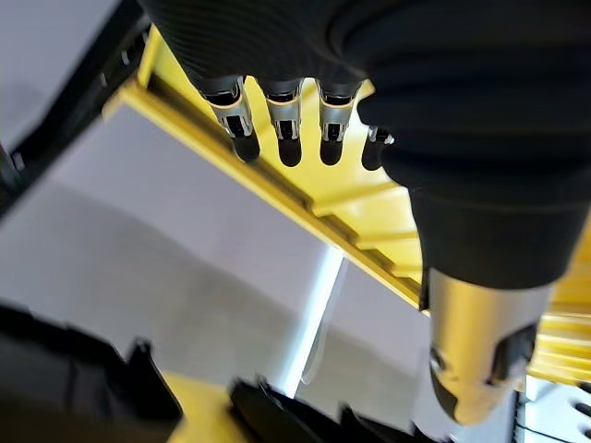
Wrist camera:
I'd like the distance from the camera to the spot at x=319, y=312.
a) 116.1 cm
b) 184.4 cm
a)
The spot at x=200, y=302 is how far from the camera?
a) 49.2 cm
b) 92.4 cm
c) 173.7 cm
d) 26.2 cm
b)
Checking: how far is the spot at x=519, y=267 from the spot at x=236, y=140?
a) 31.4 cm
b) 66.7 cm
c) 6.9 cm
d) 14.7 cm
d)
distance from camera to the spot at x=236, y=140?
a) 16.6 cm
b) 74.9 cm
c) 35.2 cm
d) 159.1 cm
a)
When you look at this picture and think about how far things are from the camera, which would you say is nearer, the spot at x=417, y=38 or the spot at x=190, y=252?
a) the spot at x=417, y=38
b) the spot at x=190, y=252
a)
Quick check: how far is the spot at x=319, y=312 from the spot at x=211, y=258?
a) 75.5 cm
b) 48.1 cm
b)
